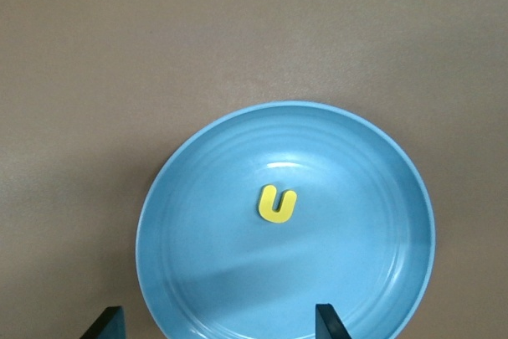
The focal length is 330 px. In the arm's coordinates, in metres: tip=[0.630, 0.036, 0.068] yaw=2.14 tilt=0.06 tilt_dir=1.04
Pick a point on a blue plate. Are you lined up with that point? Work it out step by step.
Blue plate: pixel (233, 281)
Spot straight below the gripper: (223, 259)
Offset right in the image ≈ 0.008 m
Offset up in the image ≈ -0.017 m
Image right, in the arm's axes = (cos(yaw), sin(yaw)) = (cos(2.14), sin(2.14)) = (-0.539, 0.842)
Image up, in the arm's axes = (-sin(yaw), cos(yaw)) = (-0.842, -0.539)
Move = offset right × image right + offset up × image up = 0.008 × (-0.539, 0.842) + (-0.017) × (-0.842, -0.539) = (0.010, 0.016) m
Goal = tip + move = (0.630, 0.036) + (0.010, 0.016) = (0.640, 0.052) m
Distance to move = √(0.010² + 0.016²) = 0.019 m
Lined up (within 0.02 m)? 0.019 < 0.02, so yes
